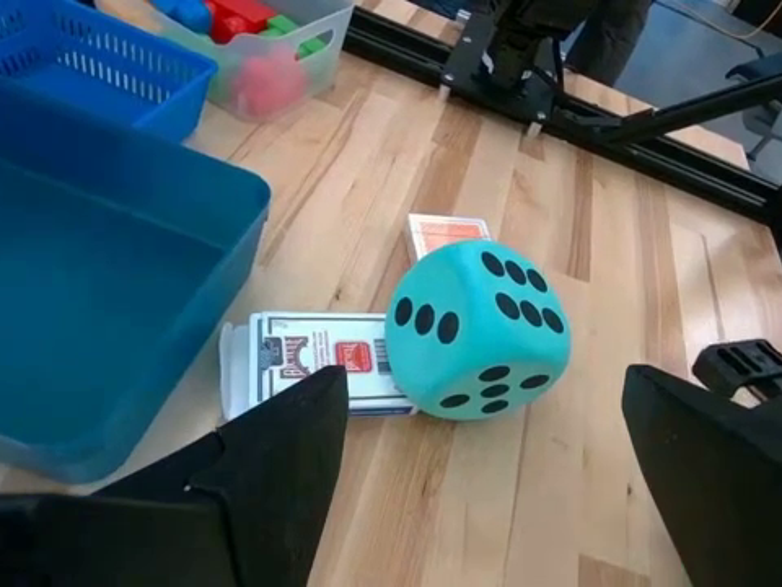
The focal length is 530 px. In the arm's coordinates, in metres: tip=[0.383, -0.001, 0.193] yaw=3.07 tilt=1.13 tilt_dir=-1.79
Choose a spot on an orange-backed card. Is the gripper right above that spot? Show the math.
Orange-backed card: pixel (434, 230)
Spot straight below the gripper: below the picture
Gap right in the picture ≈ 0.029 m
Gap up in the picture ≈ 0.259 m
Picture right, in the arm's axes = (cos(yaw), sin(yaw)) = (cos(3.07), sin(3.07)) = (-0.997, 0.072)
Picture up, in the arm's axes = (-sin(yaw), cos(yaw)) = (-0.072, -0.997)
Move = gap right × picture right + gap up × picture up = 0.029 × (-0.997, 0.072) + 0.259 × (-0.072, -0.997) = (-0.048, -0.256) m
New position = tip + move = (0.383, -0.001) + (-0.048, -0.256) = (0.335, -0.257) m
Distance to move = √((-0.048)² + (-0.256)²) = 0.260 m
Lined up (within 0.02 m)? 0.260 ≥ 0.02, so no
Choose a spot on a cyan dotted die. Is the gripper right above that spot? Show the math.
Cyan dotted die: pixel (478, 331)
Spot straight below the gripper: below the picture
Gap right in the picture ≈ 0.037 m
Gap up in the picture ≈ 0.109 m
Picture right, in the arm's axes = (cos(yaw), sin(yaw)) = (cos(3.07), sin(3.07)) = (-0.997, 0.072)
Picture up, in the arm's axes = (-sin(yaw), cos(yaw)) = (-0.072, -0.997)
Move = gap right × picture right + gap up × picture up = 0.037 × (-0.997, 0.072) + 0.109 × (-0.072, -0.997) = (-0.045, -0.106) m
New position = tip + move = (0.383, -0.001) + (-0.045, -0.106) = (0.338, -0.107) m
Distance to move = √((-0.045)² + (-0.106)²) = 0.115 m
Lined up (within 0.02 m)? 0.115 ≥ 0.02, so no
